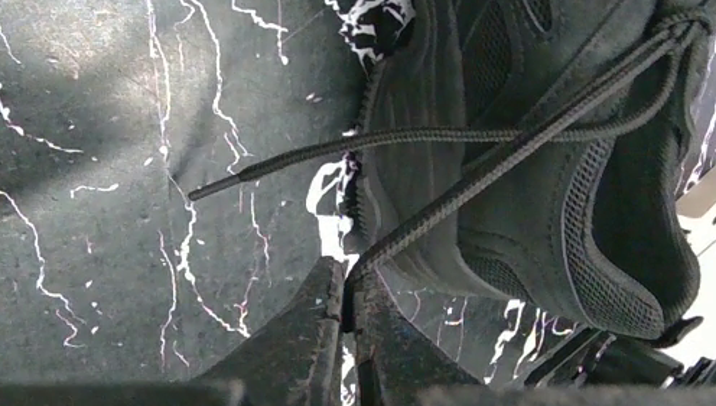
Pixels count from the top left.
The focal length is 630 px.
foreground pick, the spot at (581, 318) vs the spot at (527, 12)	the spot at (527, 12)
foreground pick, the spot at (306, 337) vs the spot at (363, 220)	the spot at (306, 337)
foreground pick, the spot at (585, 344) vs the spot at (589, 117)	the spot at (589, 117)
distance from camera to the spot at (120, 132)	6.7 in
the spot at (589, 117) ↔ the spot at (581, 318) distance	2.9 in
Euclidean distance the spot at (306, 337) to the spot at (527, 12)	4.5 in
line length the spot at (363, 220) to the spot at (585, 344)	12.6 in
